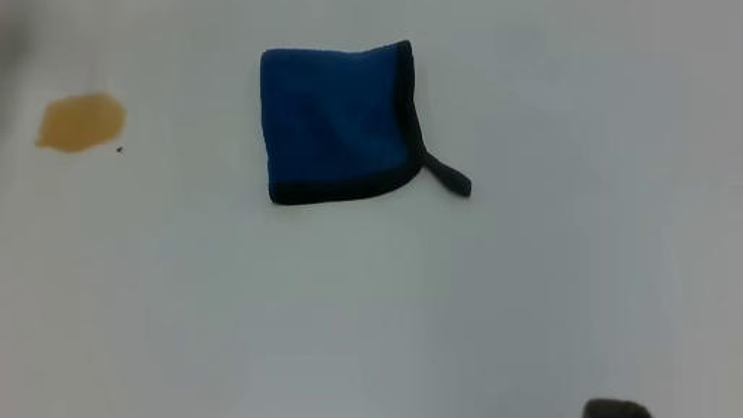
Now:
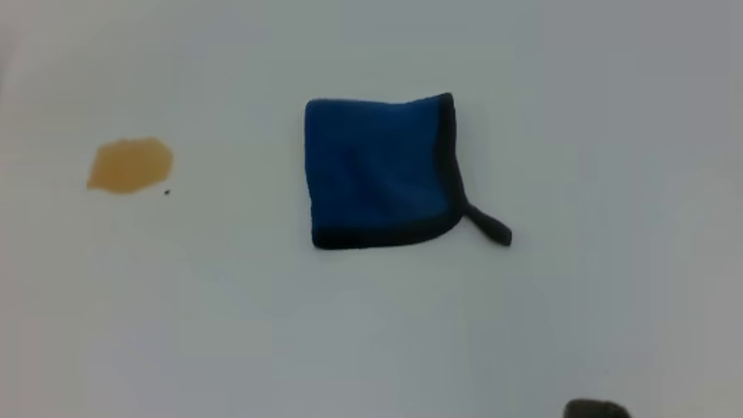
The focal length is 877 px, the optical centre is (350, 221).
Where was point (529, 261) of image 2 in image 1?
[491, 213]
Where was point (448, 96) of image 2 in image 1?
[406, 43]
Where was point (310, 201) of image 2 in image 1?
[266, 156]
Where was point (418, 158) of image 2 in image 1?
[376, 109]
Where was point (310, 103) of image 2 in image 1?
[265, 54]
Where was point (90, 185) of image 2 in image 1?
[39, 144]
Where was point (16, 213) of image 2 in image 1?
out of view
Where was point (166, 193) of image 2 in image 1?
[119, 150]
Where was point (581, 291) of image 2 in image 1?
[541, 240]
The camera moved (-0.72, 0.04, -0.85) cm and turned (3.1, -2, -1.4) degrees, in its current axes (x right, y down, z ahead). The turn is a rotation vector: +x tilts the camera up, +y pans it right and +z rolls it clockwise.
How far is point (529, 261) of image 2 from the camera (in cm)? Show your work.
Same point in image 1: (491, 213)
Lens distortion: small
Without the rotation = (491, 213) rotated by (-3.1, 2, 1.4) degrees = (522, 264)
Shift in x = 522 - 529 = -7 px, too small to triangulate
Depth ≈ 55.2 cm
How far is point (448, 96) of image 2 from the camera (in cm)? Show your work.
Same point in image 1: (406, 43)
Lens distortion: small
Without the rotation = (406, 43) rotated by (-3.1, 2, 1.4) degrees = (440, 93)
Shift in x = 440 - 448 = -8 px, too small to triangulate
Depth ≈ 61.8 cm
